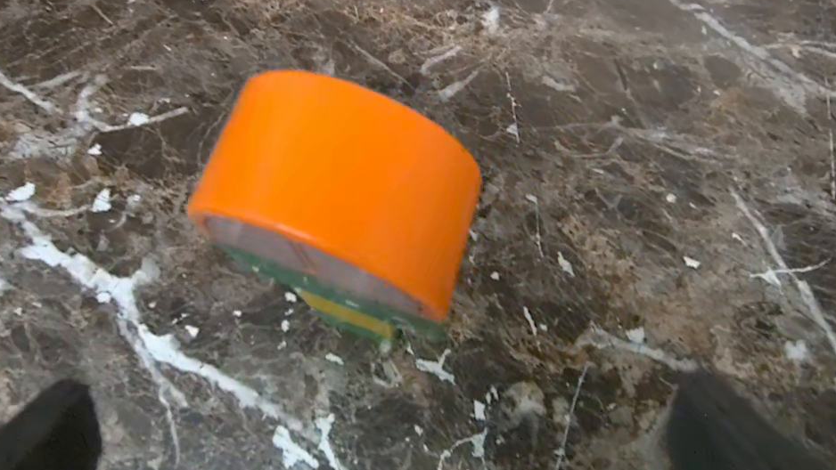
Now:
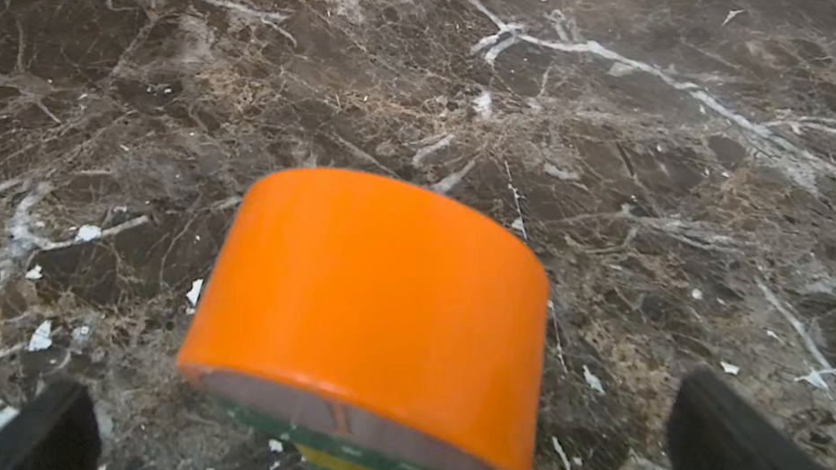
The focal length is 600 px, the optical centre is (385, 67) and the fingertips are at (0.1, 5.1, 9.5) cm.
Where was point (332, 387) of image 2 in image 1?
[296, 232]
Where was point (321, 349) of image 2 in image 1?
[291, 206]
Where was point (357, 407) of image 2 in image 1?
[315, 248]
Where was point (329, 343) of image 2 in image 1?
[295, 211]
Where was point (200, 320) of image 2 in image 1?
[203, 180]
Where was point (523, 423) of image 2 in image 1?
[446, 271]
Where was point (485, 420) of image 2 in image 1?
[418, 268]
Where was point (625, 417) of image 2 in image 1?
[589, 295]
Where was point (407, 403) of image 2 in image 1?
[348, 255]
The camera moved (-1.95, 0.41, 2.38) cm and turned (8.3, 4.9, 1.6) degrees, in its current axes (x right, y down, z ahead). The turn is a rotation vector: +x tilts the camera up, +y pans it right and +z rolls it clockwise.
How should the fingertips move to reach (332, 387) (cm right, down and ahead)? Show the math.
In image 1: (296, 232)
Lens distortion: small
Corrected for the turn = (296, 232) rotated by (-8.3, -4.9, -1.6) degrees = (243, 337)
Disparity in x = 243 − 332 = -89 px
Pixels from centre = 243 − 385 = -142 px
Depth = (focal length × move right − pixels from centre × move ahead) ÷ disparity = (600 × (-1.95) − (-142) × 2.38) ÷ (-89) = (-1170 − (-337.96)) ÷ (-89) = -832.04 ÷ (-89) = 9.3 cm
Right of the camera ≈ -0.8 cm
Down from the camera ≈ 4.7 cm
From the fingertips = (right, down, depth) − fingertips = (-0.8, 4.7, 9.3) − (0.1, 5.1, 9.5) = (-0.9, -0.4, -0.2) cm
Would the fingertips close on that exact spot? yes
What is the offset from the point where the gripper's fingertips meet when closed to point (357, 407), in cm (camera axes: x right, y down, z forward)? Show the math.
In image 1: (315, 248)
Lens distortion: small
Corrected for the turn = (315, 248) rotated by (-8.3, -4.9, -1.6) degrees = (263, 354)
Disparity in x = 263 − 357 = -94 px
Pixels from centre = 263 − 385 = -122 px
Depth = (focal length × move right − pixels from centre × move ahead) ÷ disparity = (600 × (-1.95) − (-122) × 2.38) ÷ (-94) = (-1170 − (-290.36)) ÷ (-94) = -879.64 ÷ (-94) = 9.4 cm
Right of the camera ≈ -0.4 cm
Down from the camera ≈ 5.0 cm
From the fingertips = (right, down, depth) − fingertips = (-0.4, 5.0, 9.4) − (0.1, 5.1, 9.5) = (-0.5, -0.1, -0.1) cm
Would the fingertips close on that exact spot? yes
